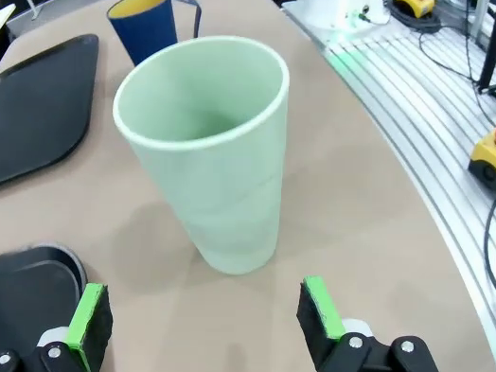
Estimate the distance from the camera to the mug. In inches, please. A rough figure will do. 14
Please work out how wide the tumbler is. In inches, please. A rough figure will do. 3
Estimate how far the tumbler at pixel (x=205, y=150) lies from the mug at pixel (x=150, y=20) in the physical scene. In inches, please. A rough figure will do. 11
